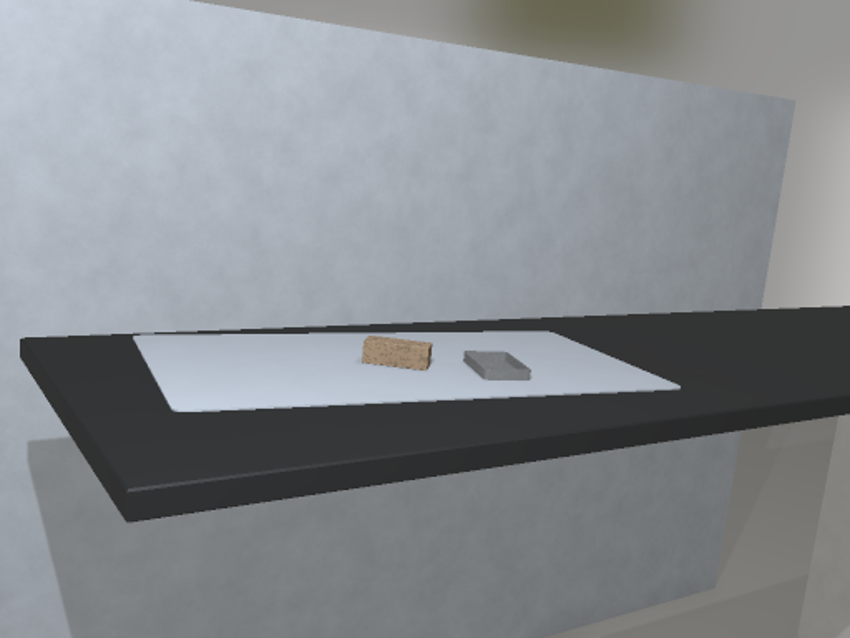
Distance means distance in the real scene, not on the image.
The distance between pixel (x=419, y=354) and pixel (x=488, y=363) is 4 inches.
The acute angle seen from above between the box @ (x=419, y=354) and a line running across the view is 9°.
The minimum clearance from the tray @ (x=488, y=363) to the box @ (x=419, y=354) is 2 inches.
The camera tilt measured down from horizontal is 11°.
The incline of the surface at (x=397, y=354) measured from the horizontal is 89°.
